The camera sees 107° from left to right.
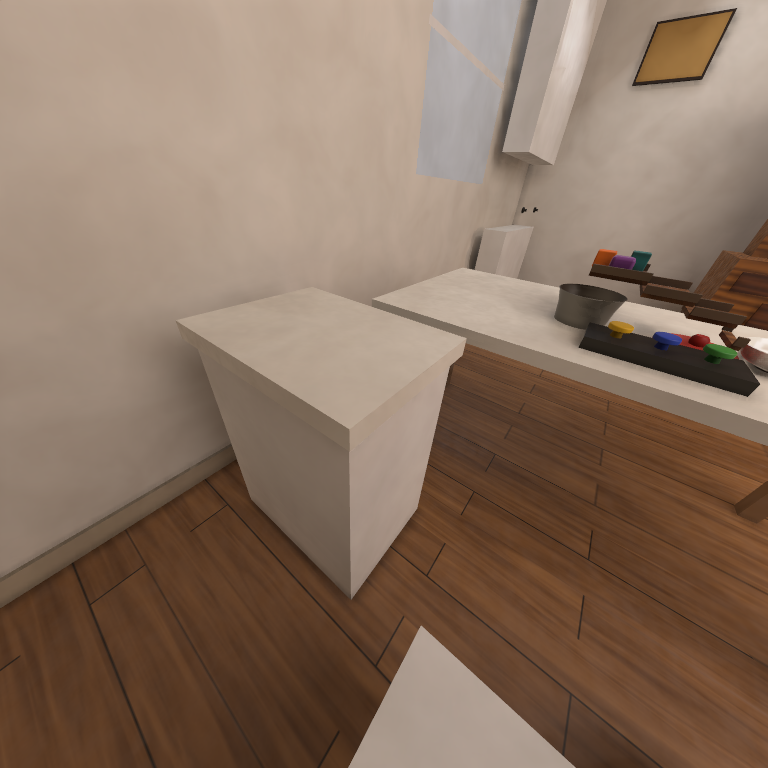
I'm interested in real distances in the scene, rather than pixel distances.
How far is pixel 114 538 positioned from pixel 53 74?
1.28 meters

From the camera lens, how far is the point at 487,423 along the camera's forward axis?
1618mm

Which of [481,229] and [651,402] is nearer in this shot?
[651,402]

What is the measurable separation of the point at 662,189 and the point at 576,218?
61.7cm

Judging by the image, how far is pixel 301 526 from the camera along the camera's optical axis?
0.87m

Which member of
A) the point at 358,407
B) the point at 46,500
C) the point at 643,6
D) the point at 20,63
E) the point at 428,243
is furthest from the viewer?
the point at 643,6

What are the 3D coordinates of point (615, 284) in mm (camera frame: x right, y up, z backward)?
(2368, 1018, -2866)

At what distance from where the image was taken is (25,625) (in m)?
0.79

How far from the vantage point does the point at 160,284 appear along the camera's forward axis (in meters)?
0.83

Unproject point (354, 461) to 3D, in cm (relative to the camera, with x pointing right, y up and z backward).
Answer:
(-5.5, -14.5, -52.5)

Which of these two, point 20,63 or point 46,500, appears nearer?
point 20,63

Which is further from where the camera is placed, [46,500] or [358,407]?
[46,500]

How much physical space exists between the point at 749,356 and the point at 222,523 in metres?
1.71

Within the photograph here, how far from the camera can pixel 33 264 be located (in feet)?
2.08

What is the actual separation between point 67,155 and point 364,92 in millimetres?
1034

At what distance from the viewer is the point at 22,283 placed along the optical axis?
0.63m

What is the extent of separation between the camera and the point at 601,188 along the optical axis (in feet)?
8.65

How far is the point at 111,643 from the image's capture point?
77.1 centimetres

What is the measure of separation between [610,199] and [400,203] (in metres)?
2.42

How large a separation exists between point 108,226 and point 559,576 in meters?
1.71

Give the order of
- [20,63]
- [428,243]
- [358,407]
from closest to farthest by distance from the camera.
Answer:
1. [358,407]
2. [20,63]
3. [428,243]

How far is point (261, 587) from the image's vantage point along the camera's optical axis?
0.90 meters

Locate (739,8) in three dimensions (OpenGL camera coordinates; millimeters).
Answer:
(2397, 2532, -1890)
